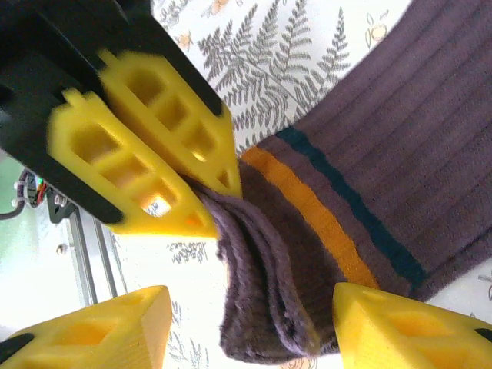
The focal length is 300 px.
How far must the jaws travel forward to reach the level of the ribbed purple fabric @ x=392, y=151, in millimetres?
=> Roughly 57 millimetres.
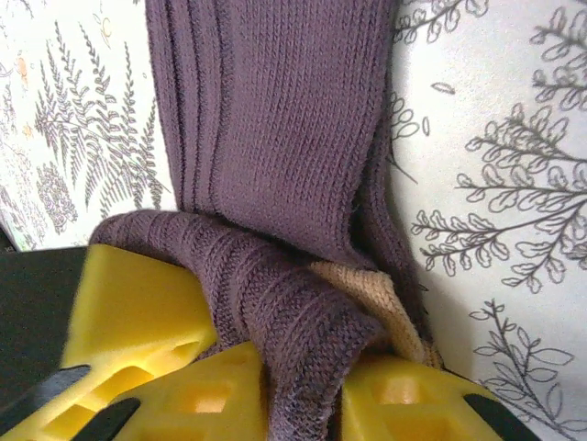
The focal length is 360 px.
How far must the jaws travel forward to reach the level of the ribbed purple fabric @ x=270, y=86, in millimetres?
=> Roughly 28 millimetres.
